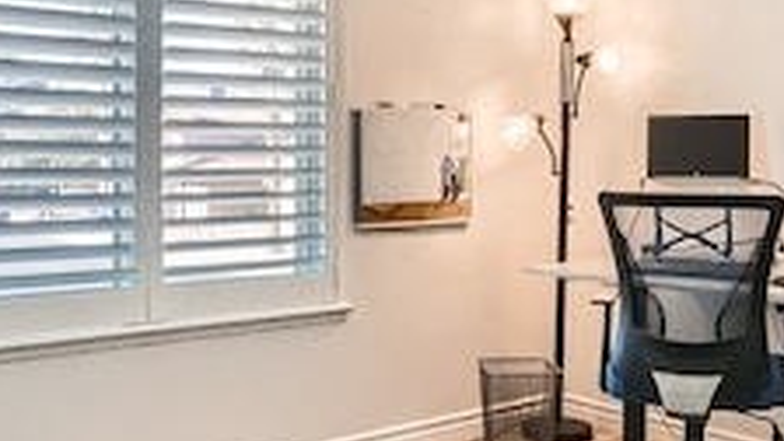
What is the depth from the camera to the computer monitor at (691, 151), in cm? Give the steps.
Opposite edges: (645, 148), (752, 148)
True size parallel to the image plane ≈ 39.6 cm
Size in the image = 752 − 645 = 107 px
Focal length ≈ 1100 px
Depth = focal length × true size / size in the image = 1100 × 39.6 / 107 = 407.1 cm
